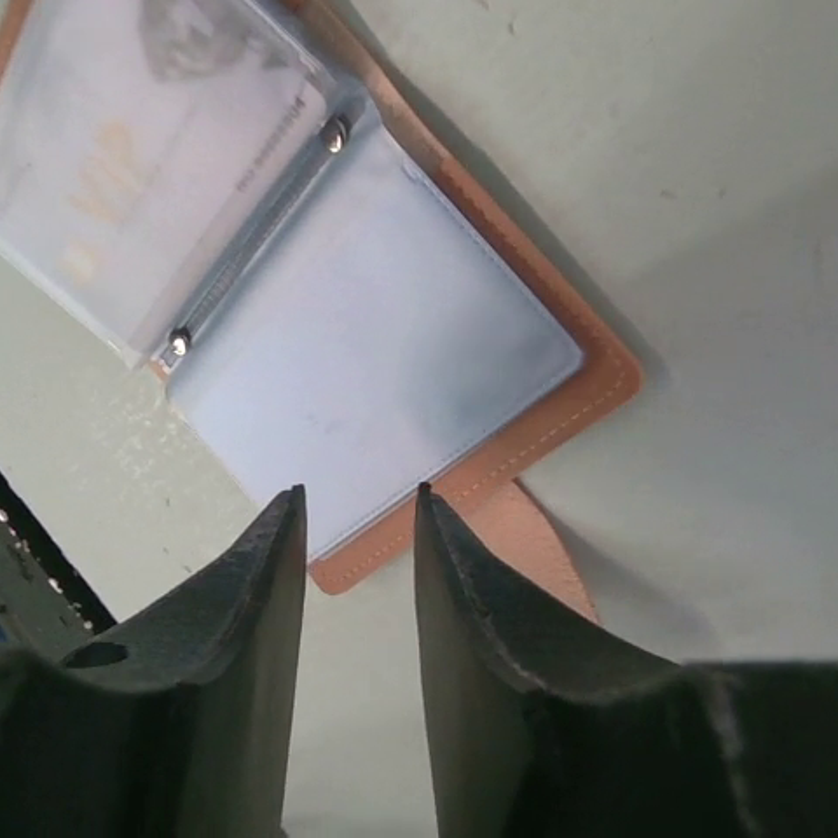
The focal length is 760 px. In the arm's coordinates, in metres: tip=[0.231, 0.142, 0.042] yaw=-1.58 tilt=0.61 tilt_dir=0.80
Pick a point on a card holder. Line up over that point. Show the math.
Card holder: pixel (383, 353)
Going straight down, the gripper lands at: (412, 445)
Error right in the image ≈ -0.007 m
Error up in the image ≈ 0.021 m
Image right, in the arm's axes = (cos(yaw), sin(yaw)) = (cos(-1.58), sin(-1.58)) = (-0.009, -1.000)
Image up, in the arm's axes = (-sin(yaw), cos(yaw)) = (1.000, -0.009)
Move = error right × image right + error up × image up = -0.007 × (-0.009, -1.000) + 0.021 × (1.000, -0.009) = (0.021, 0.007) m
New position = tip + move = (0.231, 0.142) + (0.021, 0.007) = (0.252, 0.149) m
Length of the move = √(0.021² + 0.007²) = 0.022 m
Already lined up (within 0.02 m)? 0.022 ≥ 0.02, so no
